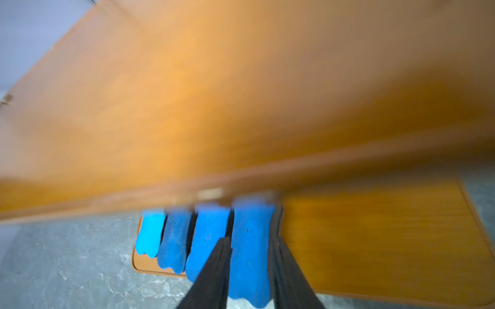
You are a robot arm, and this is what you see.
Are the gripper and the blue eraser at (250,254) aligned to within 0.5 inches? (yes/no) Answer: No
